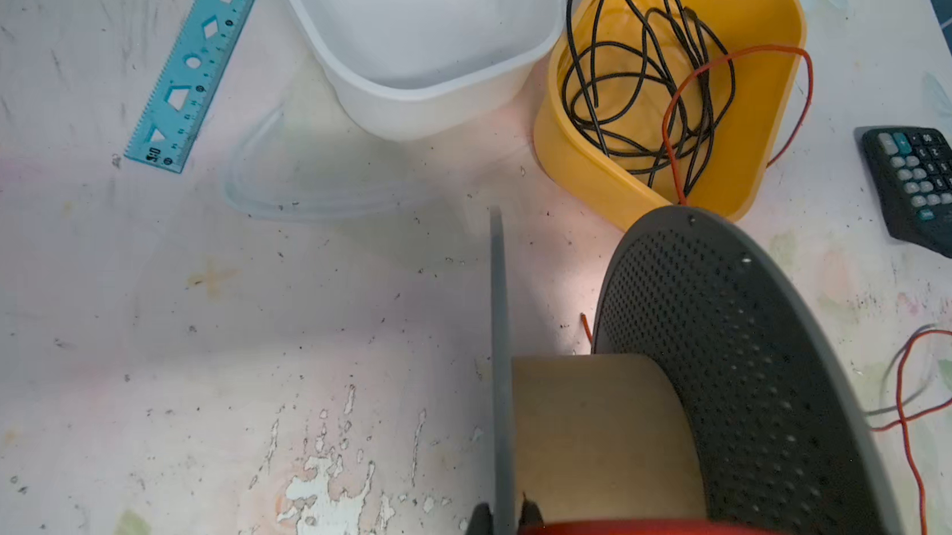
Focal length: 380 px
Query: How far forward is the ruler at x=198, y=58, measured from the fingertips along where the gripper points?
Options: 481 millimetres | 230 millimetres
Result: 230 millimetres
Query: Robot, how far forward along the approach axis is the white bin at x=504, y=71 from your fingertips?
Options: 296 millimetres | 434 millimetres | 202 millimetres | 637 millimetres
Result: 202 millimetres
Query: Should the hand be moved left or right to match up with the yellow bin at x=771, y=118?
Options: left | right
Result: right
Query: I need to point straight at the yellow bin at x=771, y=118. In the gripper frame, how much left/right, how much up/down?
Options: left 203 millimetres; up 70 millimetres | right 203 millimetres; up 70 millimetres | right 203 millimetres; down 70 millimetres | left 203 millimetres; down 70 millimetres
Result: right 203 millimetres; up 70 millimetres
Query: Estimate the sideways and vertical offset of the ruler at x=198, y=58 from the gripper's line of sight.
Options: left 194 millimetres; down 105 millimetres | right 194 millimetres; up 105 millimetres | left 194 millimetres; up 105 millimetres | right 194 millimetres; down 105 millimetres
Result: left 194 millimetres; up 105 millimetres
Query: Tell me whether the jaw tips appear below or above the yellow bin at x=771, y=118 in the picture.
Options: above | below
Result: below
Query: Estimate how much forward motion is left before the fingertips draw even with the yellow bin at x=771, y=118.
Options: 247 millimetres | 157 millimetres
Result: 247 millimetres
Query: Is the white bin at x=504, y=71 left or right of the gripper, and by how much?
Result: right 4 millimetres
